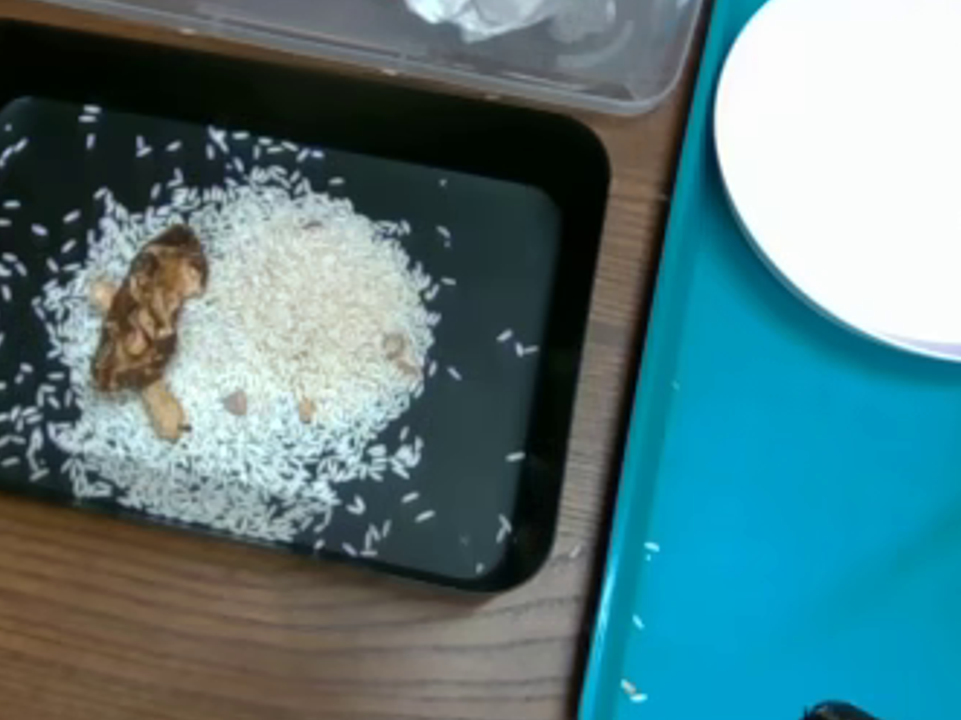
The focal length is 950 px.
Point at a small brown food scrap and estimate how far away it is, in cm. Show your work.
Position in the image: (169, 274)
Opposite edges: (116, 389), (186, 227)
Size in pixels = sqrt((186 - 116)**2 + (389 - 227)**2) = 176 px
Actual size ~ 7.1 cm
Distance from the camera = focal length * actual size / size in pixels = 950 * 7.1 / 176 = 38.3 cm
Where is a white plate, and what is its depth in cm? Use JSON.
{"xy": [956, 140], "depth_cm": 38.6}
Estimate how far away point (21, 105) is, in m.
0.406
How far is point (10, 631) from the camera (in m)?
0.348
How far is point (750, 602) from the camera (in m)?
0.341
